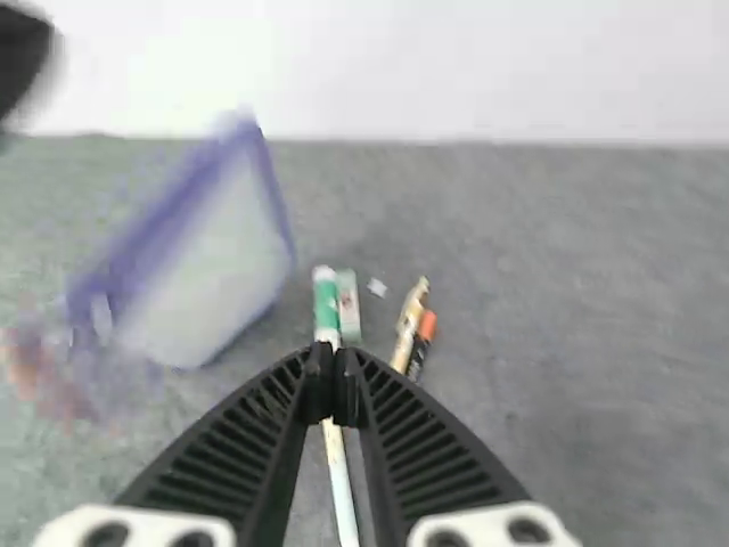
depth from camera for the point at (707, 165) about 49.9 centimeters
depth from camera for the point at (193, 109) about 54.3 centimeters
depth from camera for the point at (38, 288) about 47.1 centimeters
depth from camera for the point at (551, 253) about 45.0 centimeters
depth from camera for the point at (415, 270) about 45.2 centimeters
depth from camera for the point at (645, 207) about 47.5 centimeters
